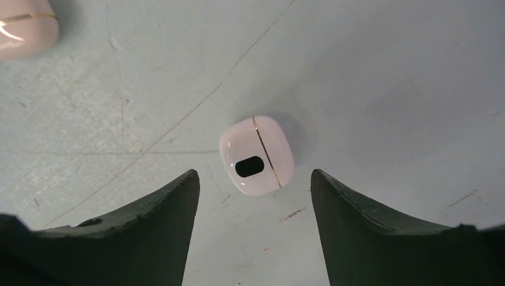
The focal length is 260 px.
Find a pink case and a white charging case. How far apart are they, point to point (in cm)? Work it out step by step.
Pink case: pixel (28, 22), depth: about 13.7 cm
White charging case: pixel (256, 156), depth: about 16.4 cm
Gap in the image plane: about 14.3 cm
Depth gap = 16.4 - 13.7 = 2.7 cm
Distance = sqrt(gap in the image plane^2 + depth gap^2) = sqrt(14.3^2 + 2.7^2) = 14.6 cm
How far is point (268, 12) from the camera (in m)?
0.160
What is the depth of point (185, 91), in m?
0.173
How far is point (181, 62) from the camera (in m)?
0.167
